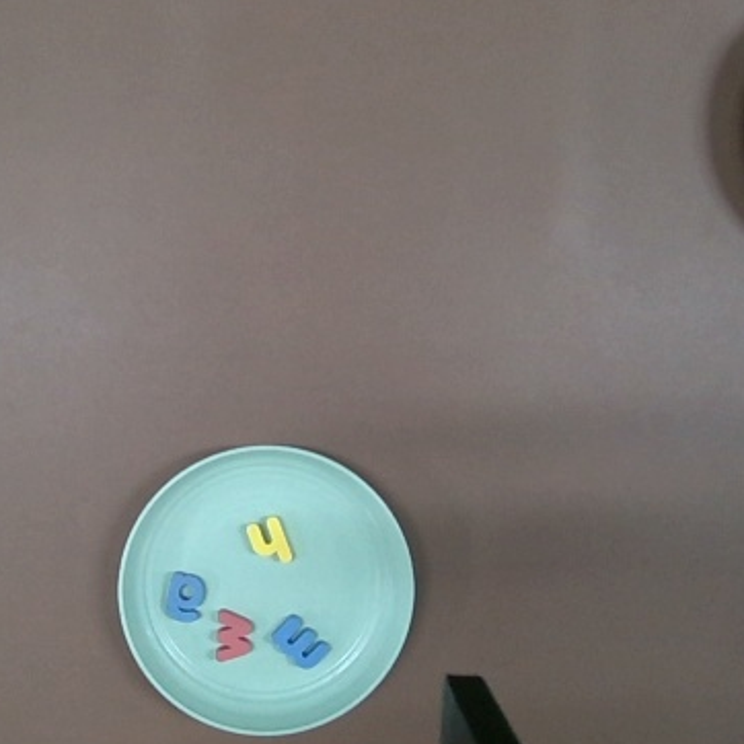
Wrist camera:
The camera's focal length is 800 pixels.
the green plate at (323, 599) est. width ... 19.9 cm
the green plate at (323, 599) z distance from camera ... 56.1 cm
